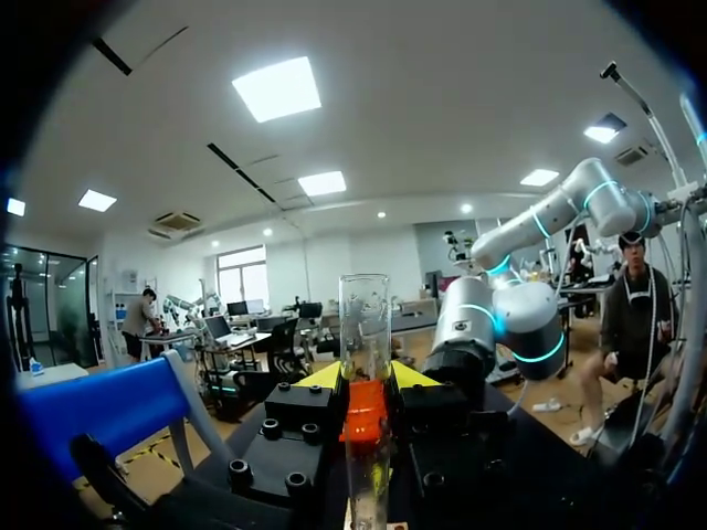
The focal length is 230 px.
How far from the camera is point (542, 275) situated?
3728 millimetres

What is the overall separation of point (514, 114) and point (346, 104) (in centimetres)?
175.1

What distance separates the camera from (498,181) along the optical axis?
3.406 meters

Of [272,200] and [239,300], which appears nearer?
[272,200]

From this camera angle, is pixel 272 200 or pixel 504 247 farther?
pixel 272 200

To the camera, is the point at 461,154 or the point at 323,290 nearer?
the point at 461,154

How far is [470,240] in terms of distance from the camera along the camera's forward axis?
2.307 meters

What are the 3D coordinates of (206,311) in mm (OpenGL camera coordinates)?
(-2049, -458, -2502)

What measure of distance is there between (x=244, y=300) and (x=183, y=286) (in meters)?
1.637

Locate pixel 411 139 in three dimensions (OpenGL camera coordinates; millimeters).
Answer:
(525, 1548, -2297)

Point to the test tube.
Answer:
(366, 320)

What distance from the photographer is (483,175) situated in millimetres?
3199

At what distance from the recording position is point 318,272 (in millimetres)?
5237

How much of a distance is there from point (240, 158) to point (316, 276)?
341.1 centimetres

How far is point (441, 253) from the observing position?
5.322m

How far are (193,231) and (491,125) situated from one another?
5.159 m

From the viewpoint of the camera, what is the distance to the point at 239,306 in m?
5.233

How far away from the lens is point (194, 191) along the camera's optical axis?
240.2 centimetres
